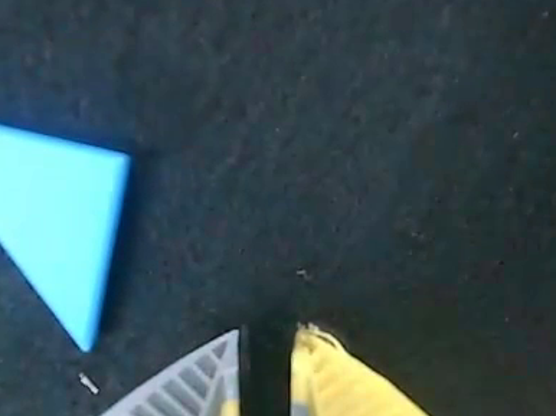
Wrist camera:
Q: Tell me how far into the scene the surface at (332,385) sits, measured from the camera. [cm]
A: 10.6
Q: The black cloth at (455,104) — depth? [cm]
A: 12.2
Q: How much distance separates the camera from the light blue triangle at (30,203)? [cm]
A: 10.7
Q: Estimate the distance that separates the black cloth at (455,104) and the light blue triangle at (30,203). [cm]
A: 7.7
Q: Find the distance between the surface at (66,62) and the camera. [cm]
A: 11.3
